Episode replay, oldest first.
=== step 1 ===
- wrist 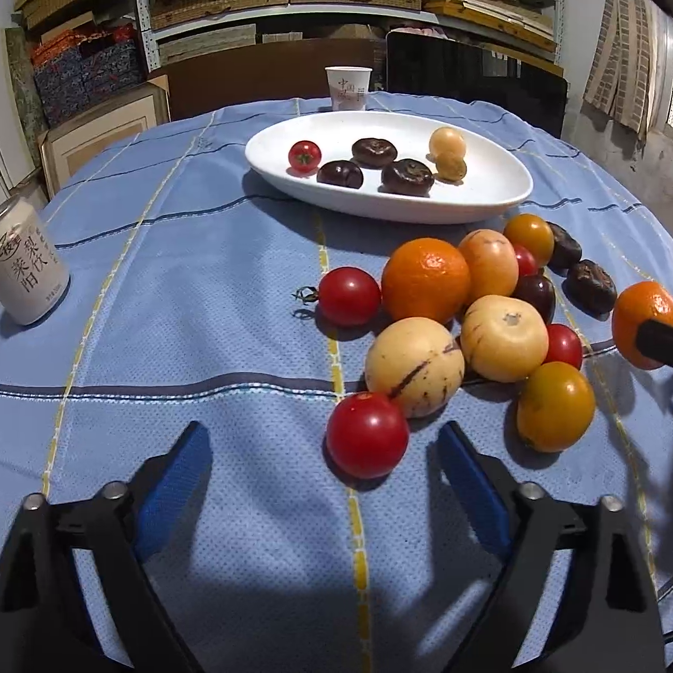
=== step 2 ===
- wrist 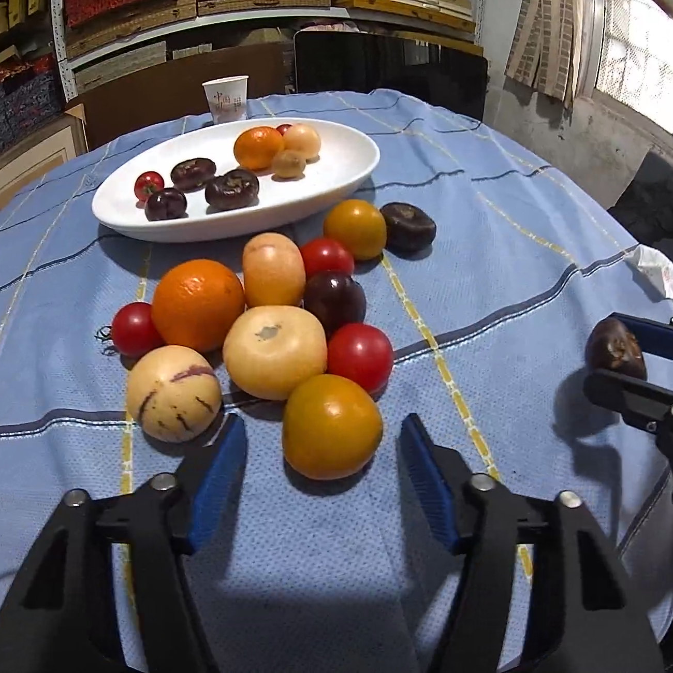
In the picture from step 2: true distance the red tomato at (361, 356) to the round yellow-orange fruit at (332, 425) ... 3.7cm
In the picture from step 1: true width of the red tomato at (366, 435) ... 2.9cm
